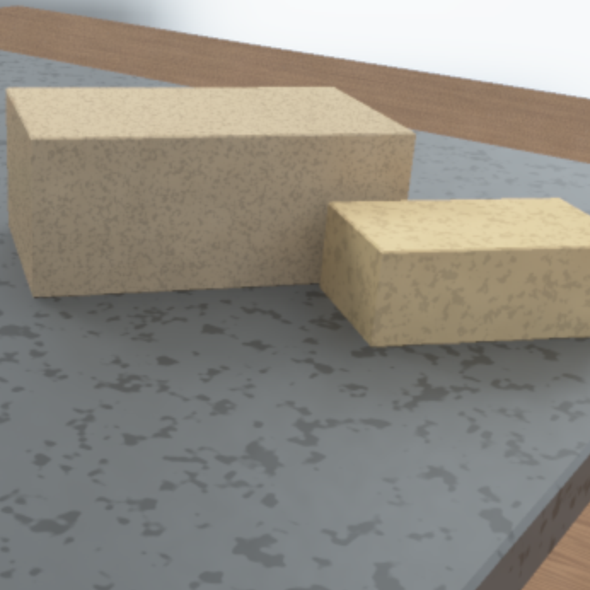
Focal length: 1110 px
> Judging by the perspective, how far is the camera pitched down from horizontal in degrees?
~21 degrees
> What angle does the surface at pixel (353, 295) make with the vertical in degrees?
~0 degrees
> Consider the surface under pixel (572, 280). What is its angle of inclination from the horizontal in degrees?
~90 degrees
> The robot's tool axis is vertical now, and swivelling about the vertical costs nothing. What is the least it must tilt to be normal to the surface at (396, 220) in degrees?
~0 degrees
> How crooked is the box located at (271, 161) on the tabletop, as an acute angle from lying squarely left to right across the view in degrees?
~19 degrees
